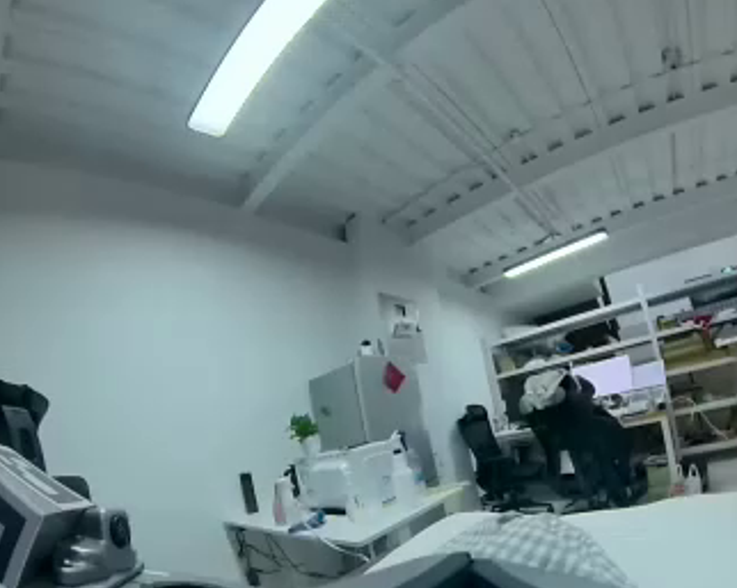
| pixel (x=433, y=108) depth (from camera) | 1.86 m |
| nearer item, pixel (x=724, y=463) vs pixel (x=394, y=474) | Pixel (x=394, y=474) |
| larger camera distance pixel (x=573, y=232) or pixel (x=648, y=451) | Pixel (x=573, y=232) |
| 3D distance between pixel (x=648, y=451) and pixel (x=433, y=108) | 3.38 m |
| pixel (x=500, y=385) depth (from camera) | 3.81 m |
